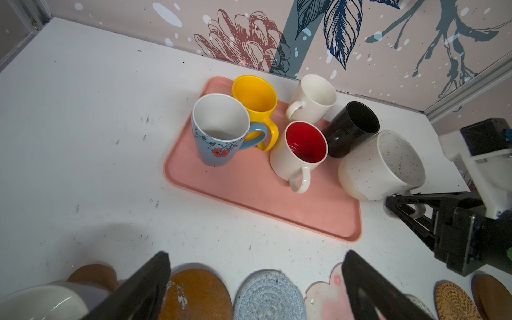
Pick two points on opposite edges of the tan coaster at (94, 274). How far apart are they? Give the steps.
Real span ≈ 4.9 cm
Opposite edges: (76, 270), (117, 281)
Apparent span = √((117 - 76)² + (281 - 270)²) = 42 px
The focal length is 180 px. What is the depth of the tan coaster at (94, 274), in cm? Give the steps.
Depth = focal length × real span / apparent span = 180 × 4.9 / 42 = 21.0 cm
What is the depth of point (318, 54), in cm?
51.6
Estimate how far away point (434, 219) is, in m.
0.22
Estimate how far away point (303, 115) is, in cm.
37.1
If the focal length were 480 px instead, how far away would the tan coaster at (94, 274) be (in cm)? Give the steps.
Depth = focal length × real span / apparent span = 480 × 4.9 / 42 = 56.0 cm
